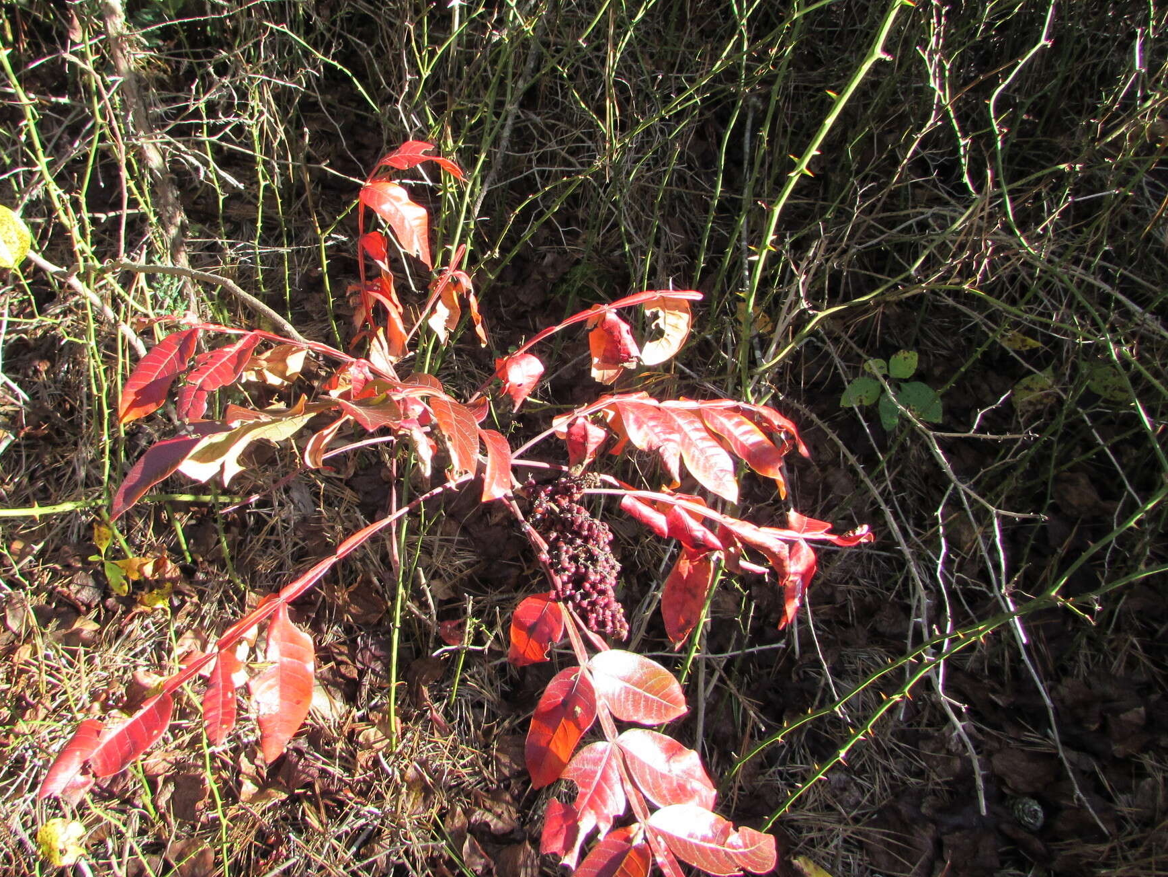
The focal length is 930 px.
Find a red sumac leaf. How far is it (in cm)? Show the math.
Position in the image: (283, 684)
Edges: (273, 760), (287, 608)
Size in the image = sqrt((287 - 273)^2 + (760 - 608)^2) = 153 px
True size: about 7.4 cm
Depth = focal length * true size / size in the image = 930 * 7.4 / 153 = 45.0 cm
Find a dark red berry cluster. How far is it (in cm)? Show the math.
Position in the image: (578, 555)
Edges: (546, 483), (615, 639)
Size in the image = sqrt((615 - 546)^2 + (639 - 483)^2) = 171 px
True size: about 9.1 cm
Depth = focal length * true size / size in the image = 930 * 9.1 / 171 = 49.5 cm
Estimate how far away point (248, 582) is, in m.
0.702
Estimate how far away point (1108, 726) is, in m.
0.641
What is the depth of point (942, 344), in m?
0.751
